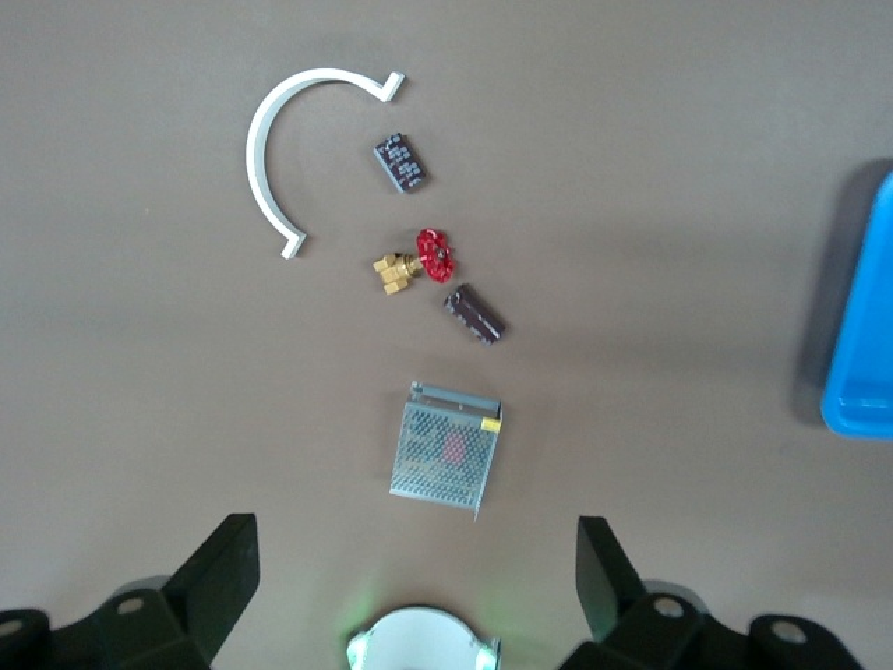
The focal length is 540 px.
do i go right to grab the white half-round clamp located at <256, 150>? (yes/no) No.
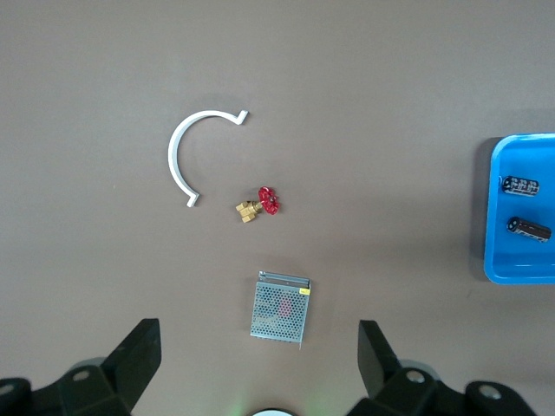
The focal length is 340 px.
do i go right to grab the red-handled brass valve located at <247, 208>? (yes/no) No.
